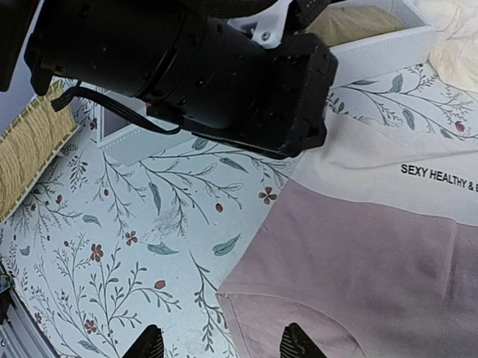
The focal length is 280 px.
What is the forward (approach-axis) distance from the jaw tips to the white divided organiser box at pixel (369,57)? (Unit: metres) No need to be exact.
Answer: 0.17
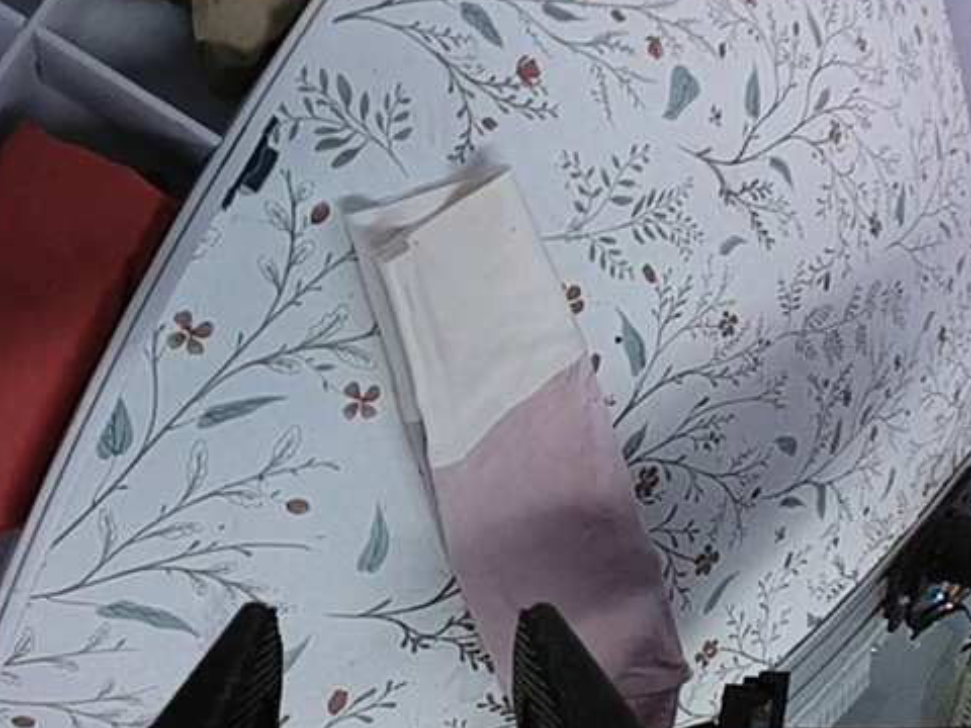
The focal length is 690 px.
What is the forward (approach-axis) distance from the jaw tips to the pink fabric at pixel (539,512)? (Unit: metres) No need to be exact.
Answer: 0.14
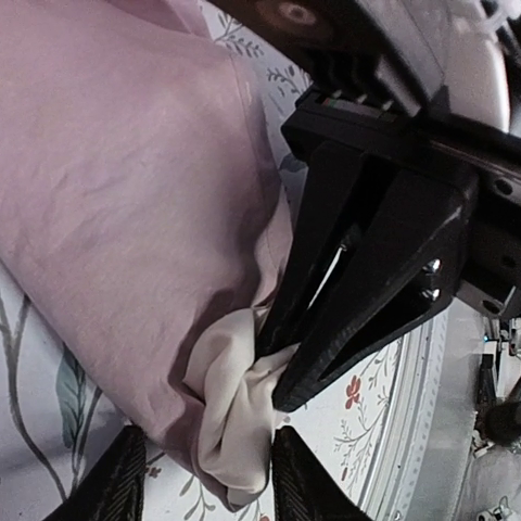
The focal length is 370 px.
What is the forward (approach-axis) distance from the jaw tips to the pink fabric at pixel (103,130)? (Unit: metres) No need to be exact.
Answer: 0.04
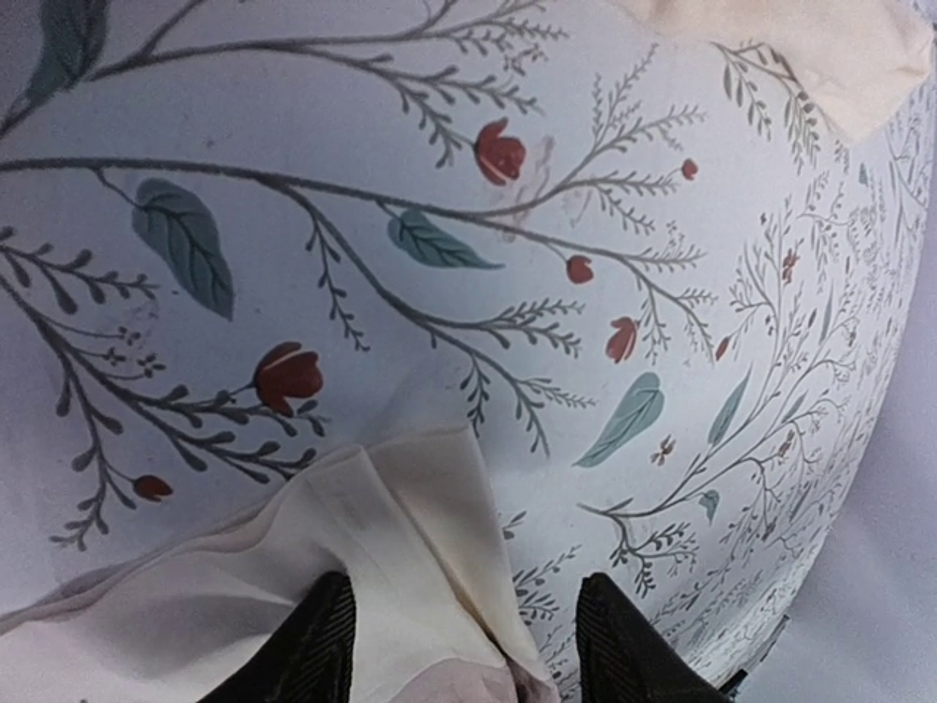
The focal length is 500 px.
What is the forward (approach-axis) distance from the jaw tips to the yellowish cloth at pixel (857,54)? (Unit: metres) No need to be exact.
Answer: 0.05
